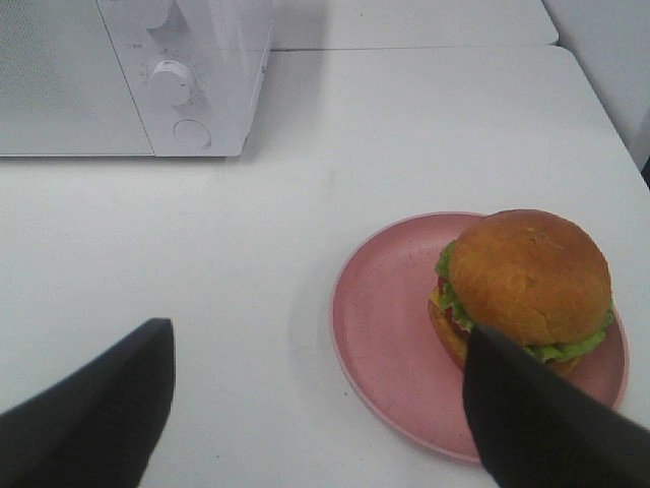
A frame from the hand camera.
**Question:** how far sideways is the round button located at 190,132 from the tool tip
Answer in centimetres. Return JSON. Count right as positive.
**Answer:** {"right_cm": -12.9}

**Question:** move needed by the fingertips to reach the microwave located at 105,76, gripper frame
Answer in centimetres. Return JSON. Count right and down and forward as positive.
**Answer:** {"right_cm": -19.5, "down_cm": -3.8, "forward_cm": 38.8}

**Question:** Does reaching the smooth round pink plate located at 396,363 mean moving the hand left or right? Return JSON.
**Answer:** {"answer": "right"}

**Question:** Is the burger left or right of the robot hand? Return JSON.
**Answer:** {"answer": "right"}

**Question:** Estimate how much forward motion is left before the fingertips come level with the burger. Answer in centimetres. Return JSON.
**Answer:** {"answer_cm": 19.4}

